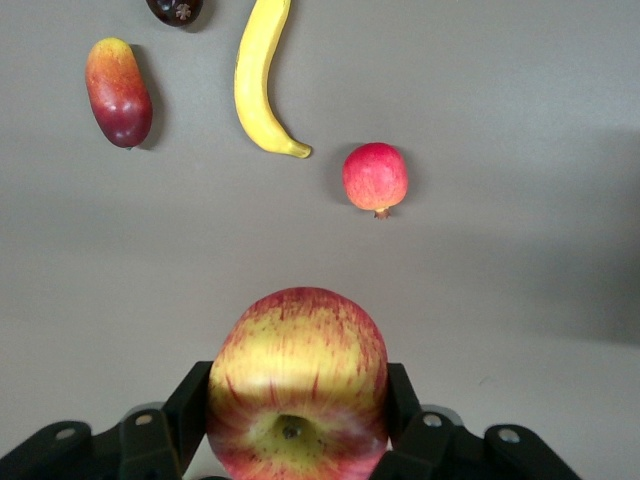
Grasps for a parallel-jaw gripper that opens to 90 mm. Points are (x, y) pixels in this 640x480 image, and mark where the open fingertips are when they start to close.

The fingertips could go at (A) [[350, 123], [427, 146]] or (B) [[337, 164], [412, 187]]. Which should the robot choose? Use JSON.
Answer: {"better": "B", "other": "misses"}

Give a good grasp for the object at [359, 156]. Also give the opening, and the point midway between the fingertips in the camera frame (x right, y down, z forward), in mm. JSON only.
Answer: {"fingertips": [[336, 187], [413, 166]], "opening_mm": 90, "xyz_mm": [59, -77, 446]}

